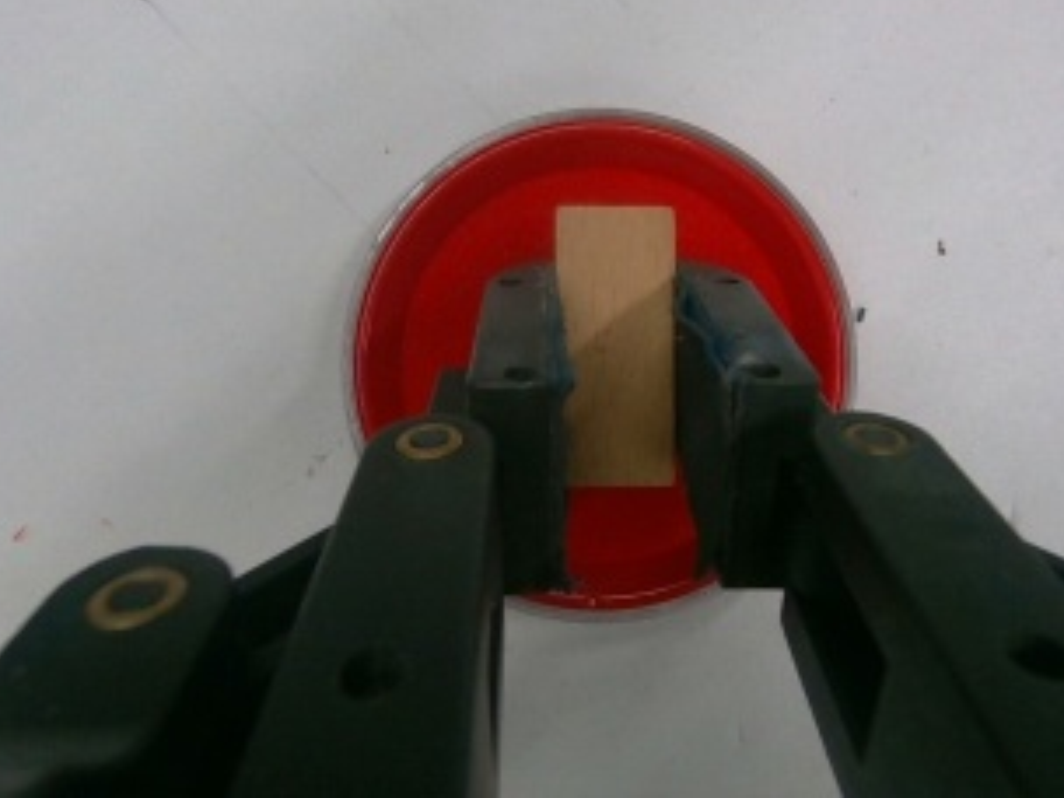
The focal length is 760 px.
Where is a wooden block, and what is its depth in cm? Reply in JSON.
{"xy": [617, 239], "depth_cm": 10.2}
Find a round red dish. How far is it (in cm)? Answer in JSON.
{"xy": [467, 229], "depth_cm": 11.9}
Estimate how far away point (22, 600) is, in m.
0.132
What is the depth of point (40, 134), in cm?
13.4
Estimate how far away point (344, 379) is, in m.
0.132
